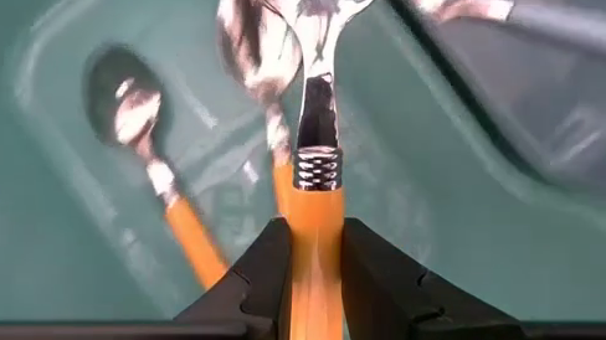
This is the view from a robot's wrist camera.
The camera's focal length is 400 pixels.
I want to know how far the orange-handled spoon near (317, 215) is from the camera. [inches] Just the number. 3.6
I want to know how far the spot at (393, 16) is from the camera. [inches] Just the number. 8.4
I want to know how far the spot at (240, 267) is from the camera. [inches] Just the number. 3.0
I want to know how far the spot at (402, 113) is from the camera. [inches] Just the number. 8.4
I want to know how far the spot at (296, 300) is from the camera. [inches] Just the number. 3.6
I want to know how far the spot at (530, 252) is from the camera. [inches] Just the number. 8.6
